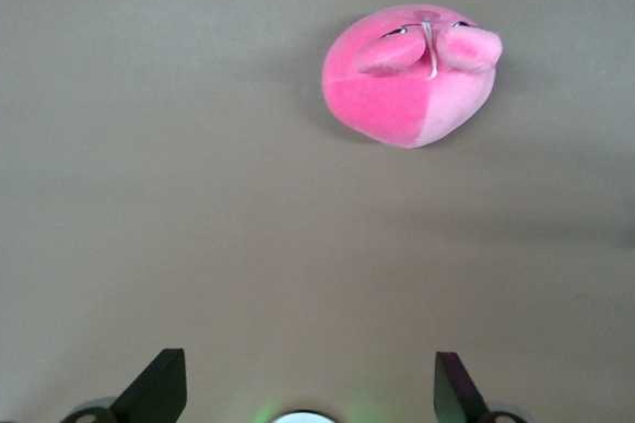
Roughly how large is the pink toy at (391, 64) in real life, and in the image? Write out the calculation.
Actual span: about 16.0 cm
Opposite edges: (339, 38), (479, 108)
Span in pixels = sqrt((479 - 339)^2 + (108 - 38)^2) = 157 px
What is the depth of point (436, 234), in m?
0.600
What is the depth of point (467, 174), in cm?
57.2
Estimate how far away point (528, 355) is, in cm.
64.9
